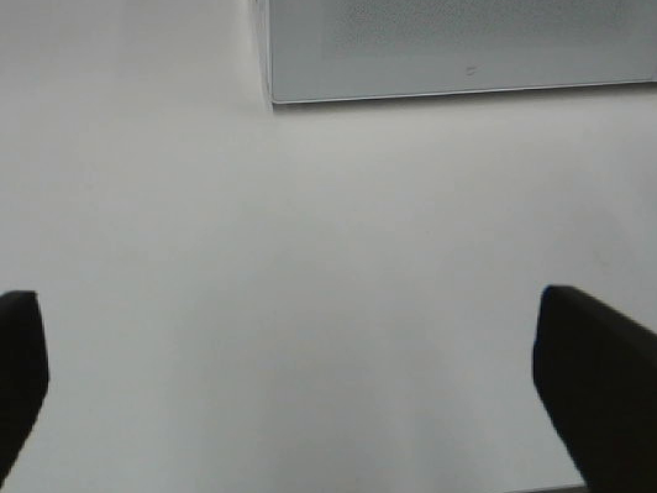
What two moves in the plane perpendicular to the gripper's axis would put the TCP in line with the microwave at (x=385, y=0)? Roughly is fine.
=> 7 centimetres to the right, 3 centimetres up
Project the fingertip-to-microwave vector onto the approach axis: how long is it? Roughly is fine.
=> Roughly 34 centimetres
